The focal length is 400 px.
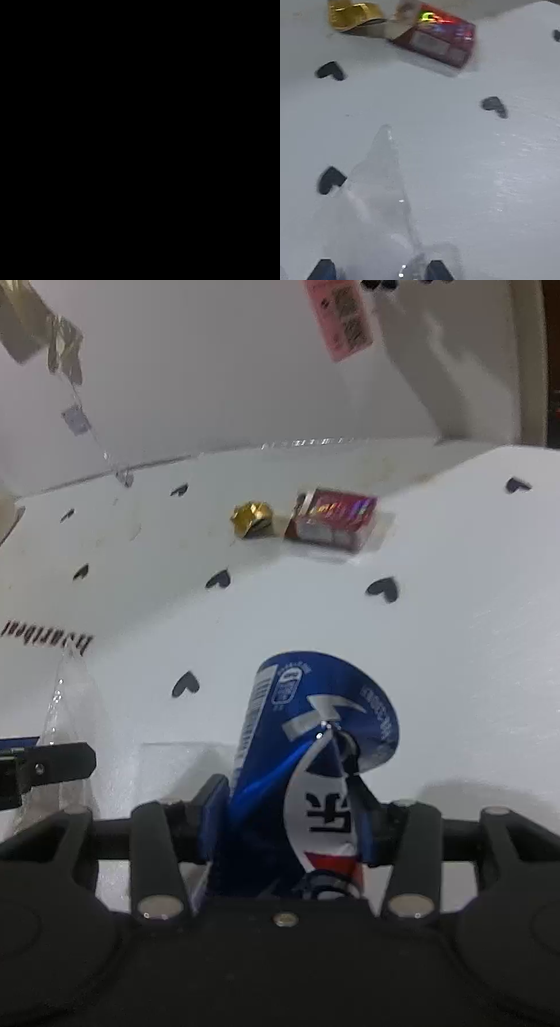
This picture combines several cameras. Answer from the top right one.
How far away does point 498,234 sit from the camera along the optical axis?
0.987 ft

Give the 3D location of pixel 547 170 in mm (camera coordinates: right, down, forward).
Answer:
(119, 26, 353)

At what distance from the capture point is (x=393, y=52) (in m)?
0.392

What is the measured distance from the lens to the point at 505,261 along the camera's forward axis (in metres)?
0.288

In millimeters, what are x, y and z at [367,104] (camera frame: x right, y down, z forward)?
(-45, -31, 344)

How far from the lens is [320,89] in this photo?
341 mm

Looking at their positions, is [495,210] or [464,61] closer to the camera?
[495,210]

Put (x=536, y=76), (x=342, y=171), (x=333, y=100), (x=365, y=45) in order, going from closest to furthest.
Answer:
(x=342, y=171) < (x=333, y=100) < (x=365, y=45) < (x=536, y=76)

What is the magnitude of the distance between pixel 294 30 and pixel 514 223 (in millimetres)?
281

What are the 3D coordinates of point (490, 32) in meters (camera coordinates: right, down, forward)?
(0.085, -0.129, 0.457)

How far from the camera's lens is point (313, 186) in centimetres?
28.4

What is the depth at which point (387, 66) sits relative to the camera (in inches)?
14.87

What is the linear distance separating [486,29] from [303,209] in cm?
30.8

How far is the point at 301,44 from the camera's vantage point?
14.55 inches

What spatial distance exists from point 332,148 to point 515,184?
0.514 feet

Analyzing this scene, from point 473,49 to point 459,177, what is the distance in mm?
171

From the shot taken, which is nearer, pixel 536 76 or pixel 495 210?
pixel 495 210

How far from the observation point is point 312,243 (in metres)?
0.258

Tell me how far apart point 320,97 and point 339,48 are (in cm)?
6.8

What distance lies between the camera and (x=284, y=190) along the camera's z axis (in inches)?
10.88

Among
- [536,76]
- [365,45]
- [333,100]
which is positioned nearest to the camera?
[333,100]

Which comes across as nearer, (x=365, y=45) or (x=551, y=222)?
(x=551, y=222)

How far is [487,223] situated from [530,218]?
1.66 inches
